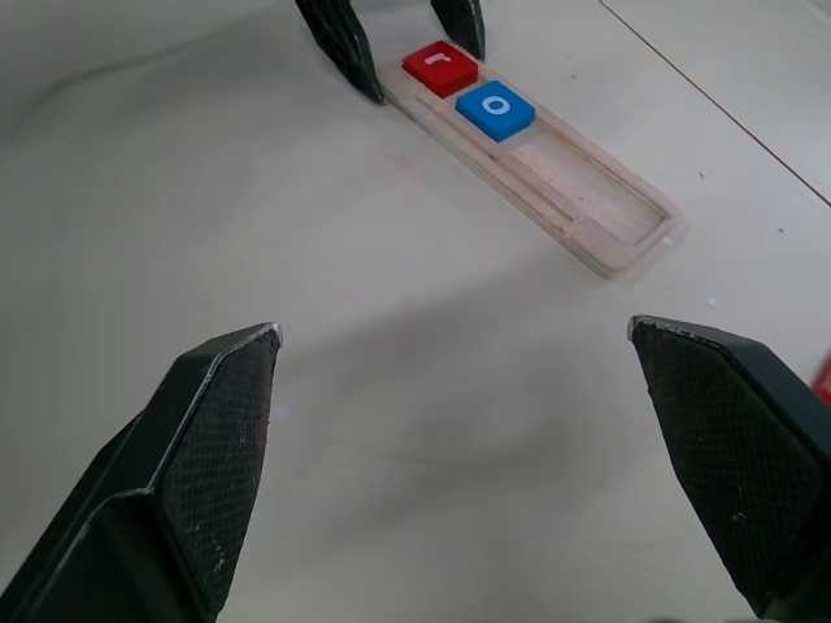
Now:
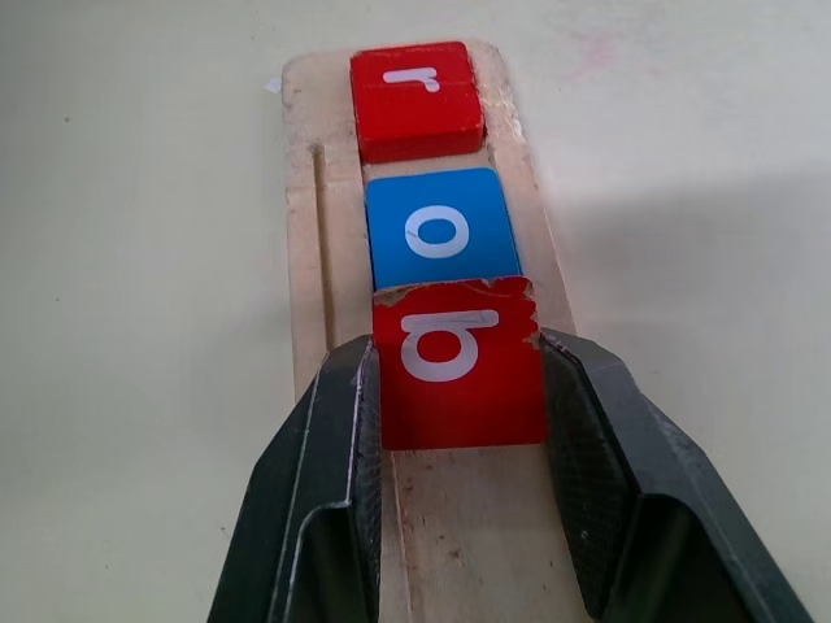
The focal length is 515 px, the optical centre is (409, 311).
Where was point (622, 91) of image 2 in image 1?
[417, 192]
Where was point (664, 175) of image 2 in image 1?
[449, 234]
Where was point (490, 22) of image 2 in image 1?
[332, 164]
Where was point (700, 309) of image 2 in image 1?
[483, 298]
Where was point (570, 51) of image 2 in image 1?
[383, 174]
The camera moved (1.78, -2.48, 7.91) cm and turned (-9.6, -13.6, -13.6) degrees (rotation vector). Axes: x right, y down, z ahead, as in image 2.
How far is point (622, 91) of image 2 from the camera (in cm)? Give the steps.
In image 1: (417, 192)
Lens distortion: small
Without the rotation = (417, 192) rotated by (9.6, 13.6, 13.6) degrees = (587, 111)
Disparity in x = 587 - 622 = -35 px
Pixels from centre = 587 - 409 = 178 px
Depth = (focal length · move right - pixels from centre · move ahead) / disparity = (515 · 1.78 - 178 · 7.91) / (-35) = (916.7 - 1407.98) / (-35) = -491.28 / (-35) = 14.0 cm
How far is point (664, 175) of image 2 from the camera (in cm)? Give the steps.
In image 1: (449, 234)
Lens distortion: small
Without the rotation = (449, 234) rotated by (9.6, 13.6, 13.6) degrees = (610, 165)
Disparity in x = 610 - 664 = -54 px
Pixels from centre = 610 - 409 = 201 px
Depth = (focal length · move right - pixels from centre · move ahead) / disparity = (515 · 1.78 - 201 · 7.91) / (-54) = (916.7 - 1589.91) / (-54) = -673.21 / (-54) = 12.5 cm
